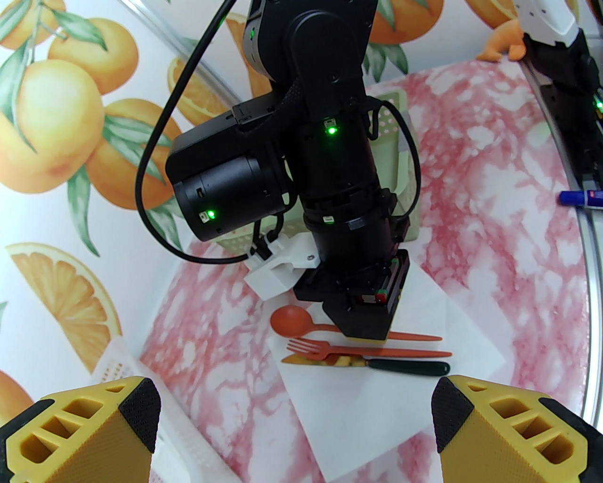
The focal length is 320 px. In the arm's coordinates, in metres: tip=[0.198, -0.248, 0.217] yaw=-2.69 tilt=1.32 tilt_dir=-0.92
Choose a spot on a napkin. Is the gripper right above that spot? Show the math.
Napkin: pixel (368, 415)
Going straight down, the gripper lands at: (429, 432)
Error right in the picture: about -0.055 m
Error up in the picture: about 0.032 m
Picture right, in the arm's axes = (cos(yaw), sin(yaw)) = (cos(-2.69), sin(-2.69)) = (-0.900, -0.436)
Picture up, in the arm's axes = (-sin(yaw), cos(yaw)) = (0.436, -0.900)
Move = error right * picture right + error up * picture up = -0.055 * (-0.900, -0.436) + 0.032 * (0.436, -0.900) = (0.063, -0.005) m
New position = tip + move = (0.198, -0.248) + (0.063, -0.005) = (0.261, -0.253) m
Length of the move = sqrt(0.063^2 + (-0.005)^2) = 0.063 m
Lined up (within 0.02 m)? 0.063 >= 0.02, so no
